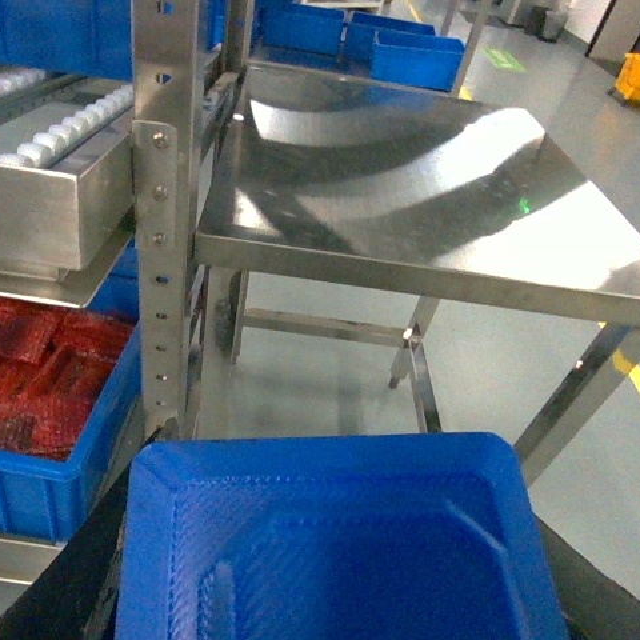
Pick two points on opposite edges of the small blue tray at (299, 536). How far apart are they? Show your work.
Real span ~ 4.8 cm
Opposite edges: (124, 536), (539, 536)
Span in the image = 539 - 124 = 415 px
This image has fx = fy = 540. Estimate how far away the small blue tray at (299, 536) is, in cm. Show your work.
Depth = focal length * real span / span in the image = 540 * 4.8 / 415 = 6.2 cm
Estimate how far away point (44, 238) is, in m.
0.362
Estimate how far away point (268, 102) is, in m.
0.928
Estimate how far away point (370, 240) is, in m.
0.603
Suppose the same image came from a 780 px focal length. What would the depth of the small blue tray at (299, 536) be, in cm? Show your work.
Depth = focal length * real span / span in the image = 780 * 4.8 / 415 = 9.0 cm
